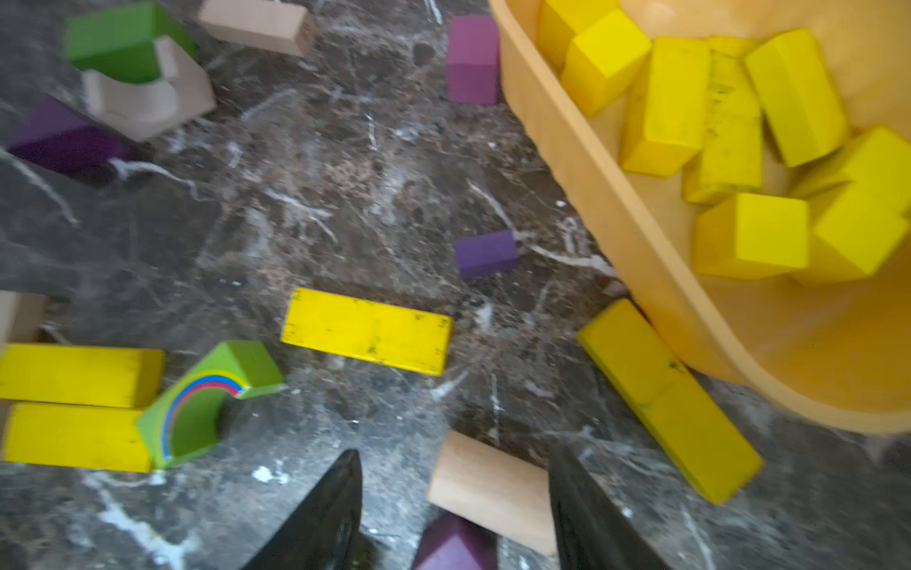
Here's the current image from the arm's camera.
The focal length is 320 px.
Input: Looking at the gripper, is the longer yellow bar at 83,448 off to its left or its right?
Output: left
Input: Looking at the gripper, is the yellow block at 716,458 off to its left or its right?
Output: right
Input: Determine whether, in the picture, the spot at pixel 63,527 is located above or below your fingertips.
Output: below
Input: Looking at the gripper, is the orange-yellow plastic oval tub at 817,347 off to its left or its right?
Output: right
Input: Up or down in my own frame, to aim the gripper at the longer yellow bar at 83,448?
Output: down
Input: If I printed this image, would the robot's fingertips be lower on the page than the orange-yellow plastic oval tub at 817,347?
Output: yes
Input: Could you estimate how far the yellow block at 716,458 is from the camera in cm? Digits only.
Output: 14.8
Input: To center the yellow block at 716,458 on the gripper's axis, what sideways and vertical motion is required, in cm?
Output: right 12.2 / down 4.7
